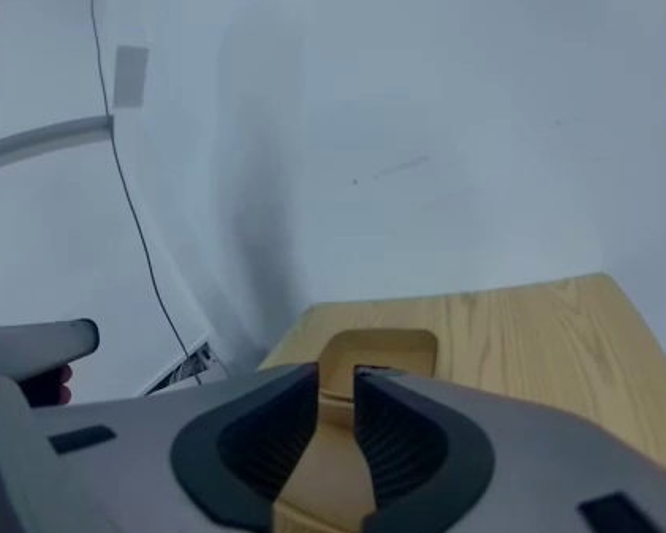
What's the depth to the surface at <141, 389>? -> about 57.3 centimetres
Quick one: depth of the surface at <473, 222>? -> about 33.5 centimetres
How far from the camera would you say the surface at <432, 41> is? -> about 23.6 centimetres
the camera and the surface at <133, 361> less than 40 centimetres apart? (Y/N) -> N
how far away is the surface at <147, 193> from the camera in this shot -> about 62.0 centimetres
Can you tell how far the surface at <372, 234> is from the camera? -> about 42.7 centimetres
